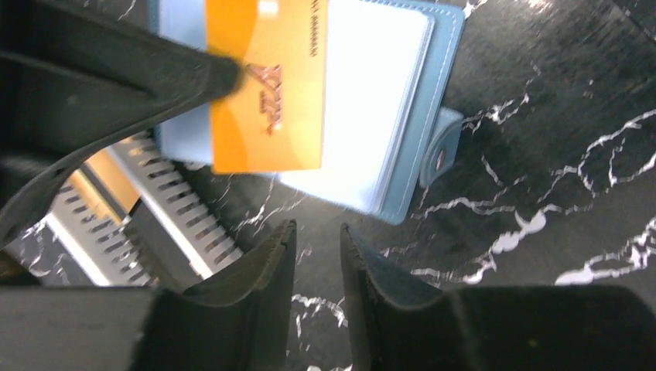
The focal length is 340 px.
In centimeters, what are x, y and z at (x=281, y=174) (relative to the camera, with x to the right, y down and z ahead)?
(-2.3, -0.8, 19.2)

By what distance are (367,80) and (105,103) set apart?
0.111 meters

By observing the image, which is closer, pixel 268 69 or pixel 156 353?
pixel 156 353

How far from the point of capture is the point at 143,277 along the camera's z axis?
0.262 meters

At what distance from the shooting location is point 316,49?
15.5 cm

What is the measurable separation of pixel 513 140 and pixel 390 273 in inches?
4.08

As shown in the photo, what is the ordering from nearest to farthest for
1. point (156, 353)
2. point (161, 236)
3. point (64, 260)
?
point (156, 353) < point (161, 236) < point (64, 260)

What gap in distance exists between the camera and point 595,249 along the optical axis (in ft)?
0.497

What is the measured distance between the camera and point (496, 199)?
16.1cm

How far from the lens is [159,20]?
0.167 metres

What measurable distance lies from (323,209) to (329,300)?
0.065 meters

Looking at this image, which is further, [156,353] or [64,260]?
[64,260]

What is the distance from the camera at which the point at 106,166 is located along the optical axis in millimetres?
233

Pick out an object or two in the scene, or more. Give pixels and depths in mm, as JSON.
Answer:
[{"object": "orange plastic credit card", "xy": [266, 86], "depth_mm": 154}]

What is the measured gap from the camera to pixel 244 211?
0.224 meters

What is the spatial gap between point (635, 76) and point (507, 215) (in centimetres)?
7.3

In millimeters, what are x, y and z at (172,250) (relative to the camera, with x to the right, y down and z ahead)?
(-108, 45, 242)

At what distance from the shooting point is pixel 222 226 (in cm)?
23.6
